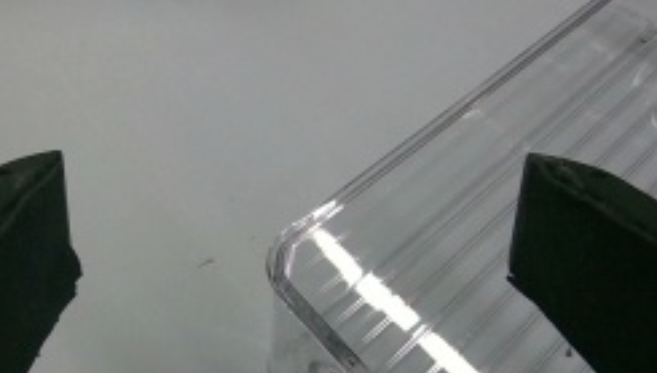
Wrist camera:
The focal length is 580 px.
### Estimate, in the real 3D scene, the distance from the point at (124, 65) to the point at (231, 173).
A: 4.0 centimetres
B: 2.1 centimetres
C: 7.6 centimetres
C

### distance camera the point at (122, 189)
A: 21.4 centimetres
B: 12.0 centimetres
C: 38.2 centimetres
A

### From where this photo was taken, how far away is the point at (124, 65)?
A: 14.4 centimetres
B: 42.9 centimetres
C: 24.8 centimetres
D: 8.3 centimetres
C

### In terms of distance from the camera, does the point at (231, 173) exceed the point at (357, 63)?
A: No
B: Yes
A

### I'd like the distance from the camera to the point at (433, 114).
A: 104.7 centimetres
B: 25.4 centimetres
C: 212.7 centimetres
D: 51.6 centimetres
B

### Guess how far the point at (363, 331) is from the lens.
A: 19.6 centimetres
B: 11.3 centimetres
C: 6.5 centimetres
A

